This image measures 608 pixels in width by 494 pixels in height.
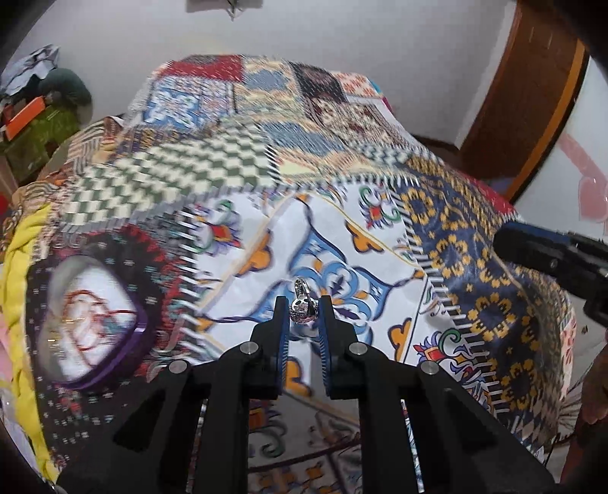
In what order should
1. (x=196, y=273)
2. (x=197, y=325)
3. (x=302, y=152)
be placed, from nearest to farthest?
(x=197, y=325) → (x=196, y=273) → (x=302, y=152)

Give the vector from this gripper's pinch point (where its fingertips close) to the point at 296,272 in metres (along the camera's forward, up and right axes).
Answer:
(0.044, 0.014, -0.006)

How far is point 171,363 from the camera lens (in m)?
0.07

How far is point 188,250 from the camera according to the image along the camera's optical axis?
0.554ft

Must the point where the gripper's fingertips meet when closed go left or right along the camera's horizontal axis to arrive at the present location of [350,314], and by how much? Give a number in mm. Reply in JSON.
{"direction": "right", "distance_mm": 34}

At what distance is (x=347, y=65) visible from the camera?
1.14 meters

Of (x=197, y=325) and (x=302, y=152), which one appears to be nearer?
(x=197, y=325)

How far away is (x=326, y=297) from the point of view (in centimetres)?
12.0

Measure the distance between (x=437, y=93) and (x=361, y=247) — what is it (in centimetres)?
195.6

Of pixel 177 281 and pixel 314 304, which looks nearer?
pixel 314 304

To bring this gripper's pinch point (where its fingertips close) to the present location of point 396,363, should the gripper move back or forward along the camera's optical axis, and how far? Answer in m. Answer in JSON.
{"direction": "back", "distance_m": 0.058}

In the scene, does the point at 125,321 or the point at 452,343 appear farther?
the point at 452,343

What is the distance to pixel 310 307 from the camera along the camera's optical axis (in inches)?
4.87

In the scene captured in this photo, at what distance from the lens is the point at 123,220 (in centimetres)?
16.9

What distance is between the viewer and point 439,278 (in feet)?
0.59

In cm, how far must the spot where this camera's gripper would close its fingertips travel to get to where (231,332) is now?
5.4

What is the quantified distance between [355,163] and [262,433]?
26.9 cm

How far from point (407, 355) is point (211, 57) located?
794mm

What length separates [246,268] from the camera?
16.9 centimetres

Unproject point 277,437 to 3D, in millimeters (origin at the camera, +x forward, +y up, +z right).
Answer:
(103, -114, -16)

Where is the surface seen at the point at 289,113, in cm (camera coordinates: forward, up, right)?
(41.4, 26.2, -3.0)

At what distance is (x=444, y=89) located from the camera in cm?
131.5

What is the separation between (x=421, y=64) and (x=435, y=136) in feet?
2.52

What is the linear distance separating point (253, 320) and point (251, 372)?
82mm

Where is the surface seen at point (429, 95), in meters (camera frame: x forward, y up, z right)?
(1.363, 1.179, 0.982)

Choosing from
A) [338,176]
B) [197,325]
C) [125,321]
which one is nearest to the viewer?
[125,321]

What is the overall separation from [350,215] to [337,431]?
0.553 feet
